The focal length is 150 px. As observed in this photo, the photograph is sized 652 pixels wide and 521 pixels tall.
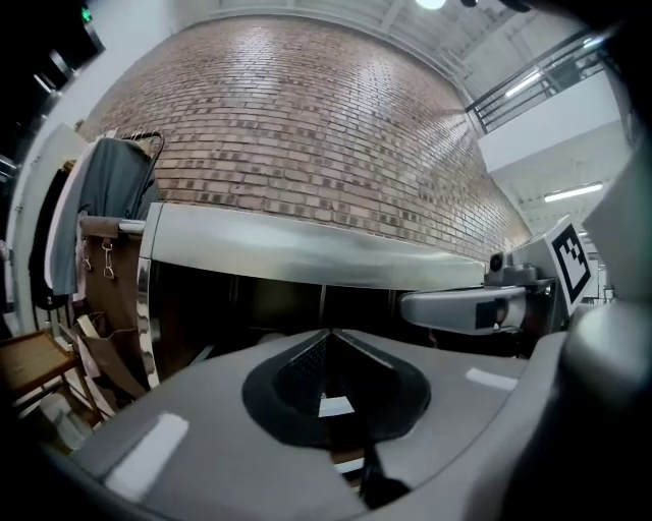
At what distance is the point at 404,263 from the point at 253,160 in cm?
83.1

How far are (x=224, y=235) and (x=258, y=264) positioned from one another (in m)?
0.056

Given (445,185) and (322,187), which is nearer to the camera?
(322,187)

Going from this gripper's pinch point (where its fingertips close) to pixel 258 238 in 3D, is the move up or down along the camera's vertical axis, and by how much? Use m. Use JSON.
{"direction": "up", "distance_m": 0.078}

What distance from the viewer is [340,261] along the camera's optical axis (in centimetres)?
20.5

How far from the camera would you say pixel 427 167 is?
1.006 metres

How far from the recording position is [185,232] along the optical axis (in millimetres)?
154

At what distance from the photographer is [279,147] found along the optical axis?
697 millimetres

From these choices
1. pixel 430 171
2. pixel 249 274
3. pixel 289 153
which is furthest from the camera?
pixel 430 171

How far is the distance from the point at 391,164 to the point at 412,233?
0.485 m

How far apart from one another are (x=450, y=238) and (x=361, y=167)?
89.5 centimetres

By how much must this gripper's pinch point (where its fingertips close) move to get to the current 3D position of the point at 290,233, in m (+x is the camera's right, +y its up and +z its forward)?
(-0.054, 0.085, 0.079)

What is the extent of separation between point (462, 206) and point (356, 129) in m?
1.163

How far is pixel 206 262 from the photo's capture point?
159 mm

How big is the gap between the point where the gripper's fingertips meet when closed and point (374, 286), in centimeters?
12.4

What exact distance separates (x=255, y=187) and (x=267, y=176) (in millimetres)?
84

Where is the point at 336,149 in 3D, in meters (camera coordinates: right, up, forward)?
(0.055, 0.641, 0.784)

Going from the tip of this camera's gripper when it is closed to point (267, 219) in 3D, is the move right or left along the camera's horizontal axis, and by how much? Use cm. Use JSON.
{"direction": "left", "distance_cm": 8.3}

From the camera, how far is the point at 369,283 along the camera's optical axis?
215 mm

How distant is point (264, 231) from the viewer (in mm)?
180

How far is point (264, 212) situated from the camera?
66.8cm

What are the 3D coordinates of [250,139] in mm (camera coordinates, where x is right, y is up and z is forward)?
(-416, 643, 655)

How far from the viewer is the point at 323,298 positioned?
0.630 meters

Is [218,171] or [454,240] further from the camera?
[454,240]

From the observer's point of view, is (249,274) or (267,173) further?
(267,173)

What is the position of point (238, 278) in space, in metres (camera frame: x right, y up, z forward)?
(-0.344, -0.076, 0.548)

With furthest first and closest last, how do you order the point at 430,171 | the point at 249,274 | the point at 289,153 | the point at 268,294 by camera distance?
the point at 430,171 > the point at 289,153 > the point at 268,294 > the point at 249,274
